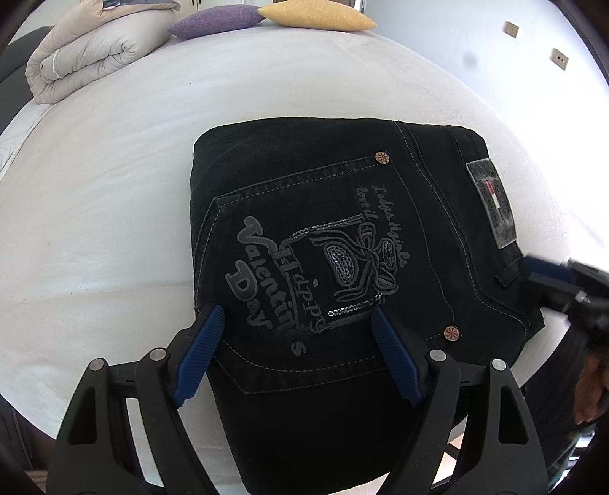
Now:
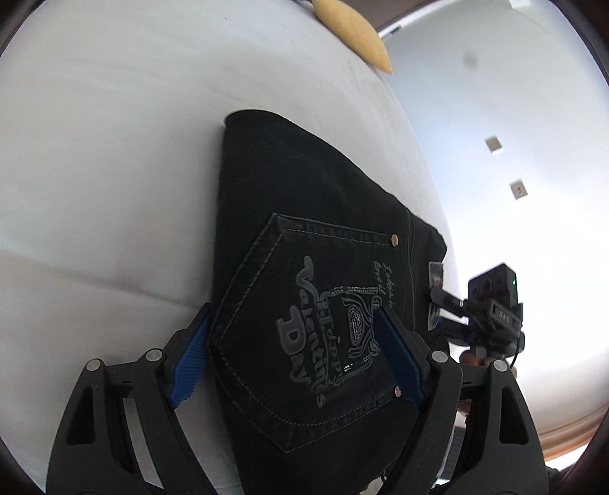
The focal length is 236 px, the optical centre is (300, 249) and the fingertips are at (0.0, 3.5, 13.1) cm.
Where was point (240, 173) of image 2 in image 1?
[193, 184]
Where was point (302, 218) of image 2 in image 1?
[240, 189]
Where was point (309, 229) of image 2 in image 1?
[248, 194]
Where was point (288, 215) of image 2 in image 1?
[226, 193]
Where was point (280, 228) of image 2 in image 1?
[219, 206]
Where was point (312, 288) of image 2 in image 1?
[266, 240]
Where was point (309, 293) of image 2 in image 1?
[261, 246]
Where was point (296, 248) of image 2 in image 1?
[234, 215]
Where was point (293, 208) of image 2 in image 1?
[233, 185]
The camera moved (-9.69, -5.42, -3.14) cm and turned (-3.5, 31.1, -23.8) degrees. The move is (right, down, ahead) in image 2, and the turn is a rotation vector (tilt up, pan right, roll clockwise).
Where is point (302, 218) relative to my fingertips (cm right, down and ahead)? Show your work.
In image 1: (240, 189)
Lens distortion: small
Without the rotation = (240, 189) rotated by (3.5, -31.1, 23.8) degrees = (113, 92)
Shift in x = 113 - 302 = -189 px
Pixels from centre = 113 - 300 = -187 px
Depth = (focal length * move right - pixels from centre * move ahead) / shift = (236 * (-9.69) - (-187) * (-3.14)) / (-189) = (-2286.84 - 587.18) / (-189) = -2874.02 / (-189) = 15.2 cm
Right of the camera = (x - centre x) * depth / focal length = (302 - 300) * 15.2 / 236 = 0.1 cm
Down from the camera = (y - centre y) * depth / focal length = (218 - 249) * 15.2 / 236 = -2.0 cm
From the fingertips = (right, down, depth) - fingertips = (0.1, -2.0, 15.2) - (0.0, 3.5, 13.1) = (0.1, -5.5, 2.1) cm
Between the fingers? no
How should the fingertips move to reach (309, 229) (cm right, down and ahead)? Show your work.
In image 1: (248, 194)
Lens distortion: small
Without the rotation = (248, 194) rotated by (3.5, -31.1, 23.8) degrees = (123, 106)
Shift in x = 123 - 309 = -186 px
Pixels from centre = 123 - 300 = -177 px
Depth = (focal length * move right - pixels from centre * move ahead) / shift = (236 * (-9.69) - (-177) * (-3.14)) / (-186) = (-2286.84 - 555.78) / (-186) = -2842.62 / (-186) = 15.3 cm
Right of the camera = (x - centre x) * depth / focal length = (309 - 300) * 15.3 / 236 = 0.6 cm
Down from the camera = (y - centre y) * depth / focal length = (229 - 249) * 15.3 / 236 = -1.3 cm
From the fingertips = (right, down, depth) - fingertips = (0.6, -1.3, 15.3) - (0.0, 3.5, 13.1) = (0.6, -4.8, 2.2) cm
Between the fingers? no
